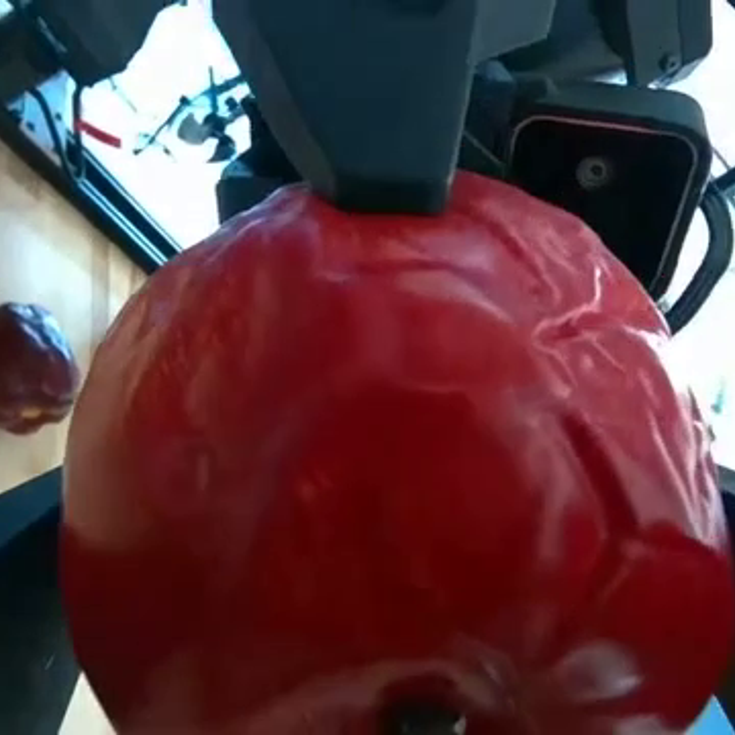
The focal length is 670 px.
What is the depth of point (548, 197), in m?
0.169
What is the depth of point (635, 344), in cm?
7.0
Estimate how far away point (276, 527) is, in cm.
6.2
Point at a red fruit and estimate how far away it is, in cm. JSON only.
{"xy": [397, 521], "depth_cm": 6.0}
